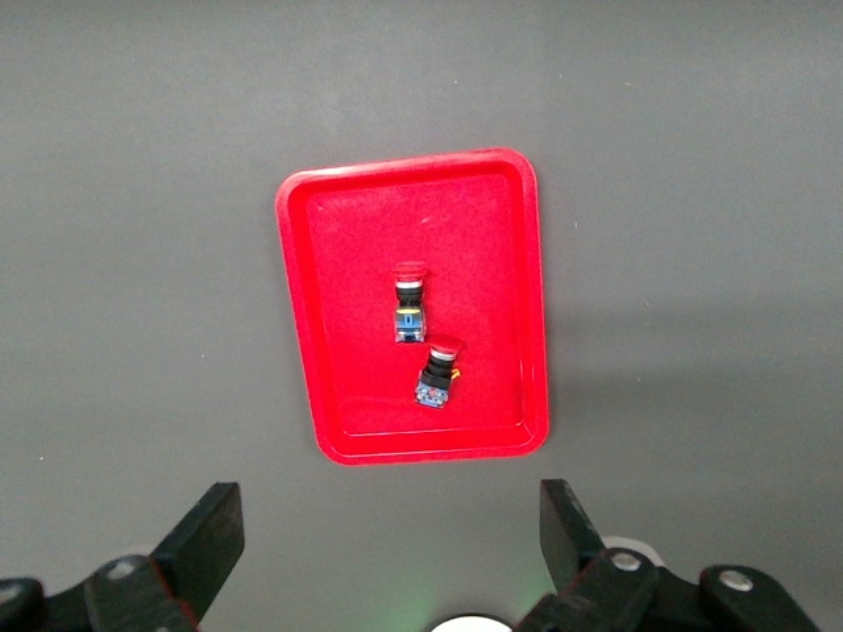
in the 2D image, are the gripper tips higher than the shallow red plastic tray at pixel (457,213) no
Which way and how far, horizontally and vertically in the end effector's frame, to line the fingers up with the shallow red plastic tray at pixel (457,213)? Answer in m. right: 0.043 m, up: 0.142 m
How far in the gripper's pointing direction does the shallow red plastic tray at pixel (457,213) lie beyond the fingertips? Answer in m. around 0.387 m
